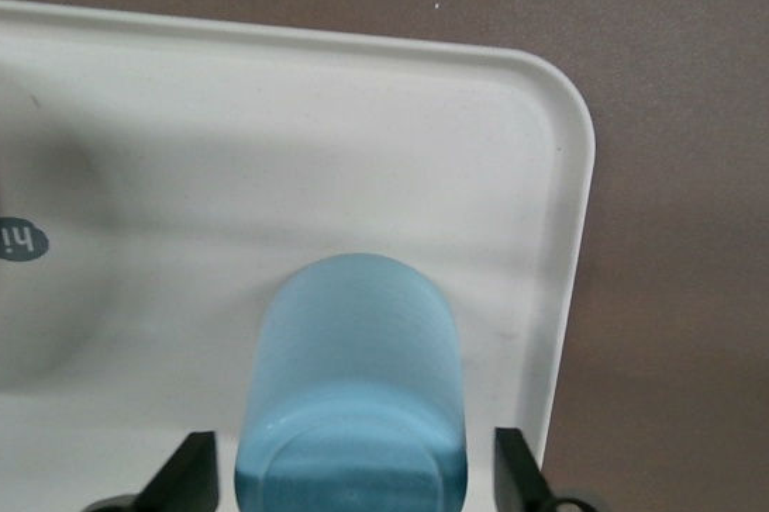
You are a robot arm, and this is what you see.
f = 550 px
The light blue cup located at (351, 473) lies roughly four centimetres from the fingertips.
